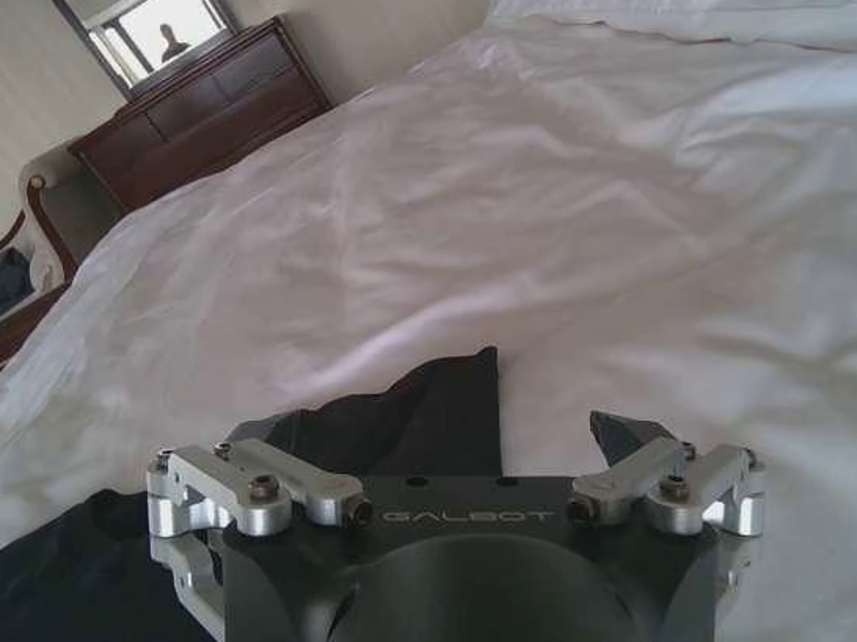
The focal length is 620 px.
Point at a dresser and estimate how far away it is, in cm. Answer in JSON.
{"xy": [251, 90], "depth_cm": 285.1}
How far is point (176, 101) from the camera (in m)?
2.820
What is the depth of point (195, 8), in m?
3.052
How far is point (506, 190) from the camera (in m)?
0.576
